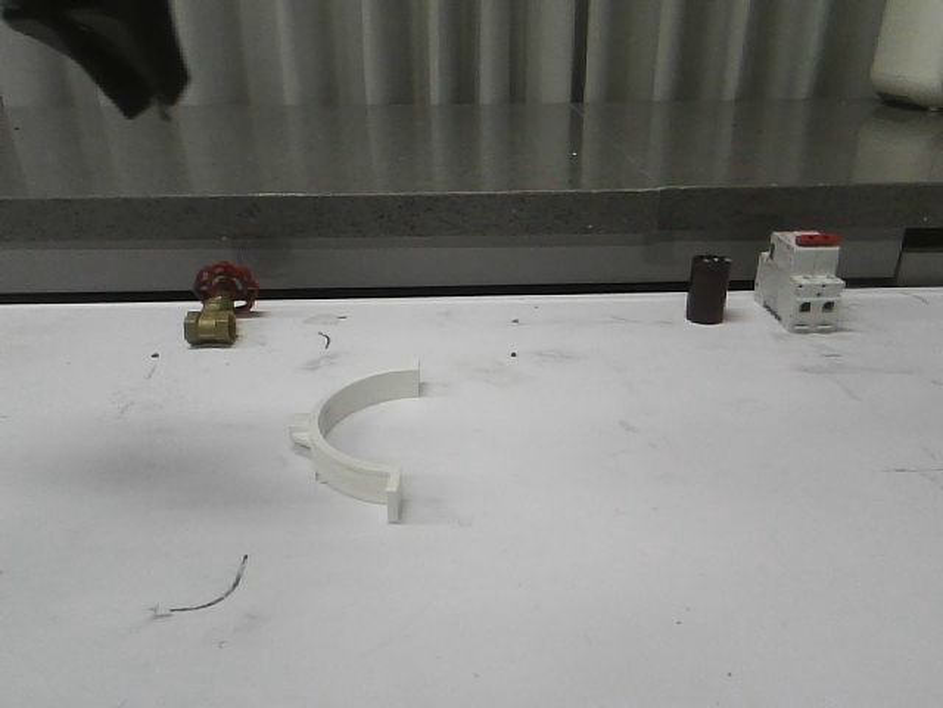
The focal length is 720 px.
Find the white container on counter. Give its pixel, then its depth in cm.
(908, 59), 101.3 cm
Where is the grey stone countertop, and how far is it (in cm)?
(123, 173), 126.3 cm
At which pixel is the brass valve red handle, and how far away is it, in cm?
(224, 288), 59.8 cm
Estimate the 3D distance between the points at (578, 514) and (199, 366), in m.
0.31
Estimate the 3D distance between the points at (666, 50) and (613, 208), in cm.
70.1
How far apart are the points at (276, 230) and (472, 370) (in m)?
0.23
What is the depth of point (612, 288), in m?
0.66
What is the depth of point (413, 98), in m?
1.28
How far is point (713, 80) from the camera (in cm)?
124.8
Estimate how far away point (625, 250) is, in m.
0.65
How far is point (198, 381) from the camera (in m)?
0.52
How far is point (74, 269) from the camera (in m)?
0.66
